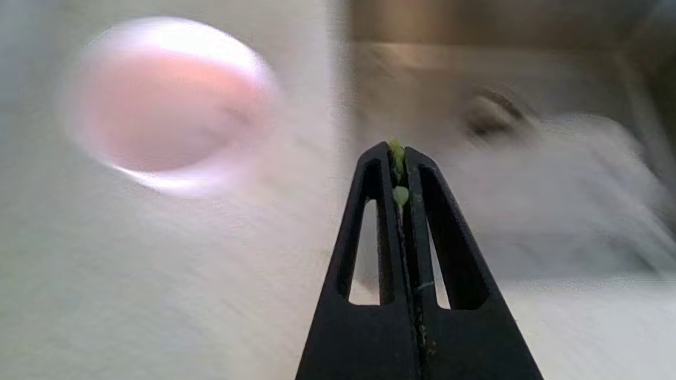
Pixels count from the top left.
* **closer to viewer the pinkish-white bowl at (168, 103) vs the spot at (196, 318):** spot at (196, 318)
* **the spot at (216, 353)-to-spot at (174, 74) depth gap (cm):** 7.0
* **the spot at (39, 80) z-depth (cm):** 36.5
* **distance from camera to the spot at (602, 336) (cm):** 32.7
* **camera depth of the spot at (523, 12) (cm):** 65.0
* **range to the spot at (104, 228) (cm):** 32.0
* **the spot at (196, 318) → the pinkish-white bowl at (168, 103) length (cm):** 15.9
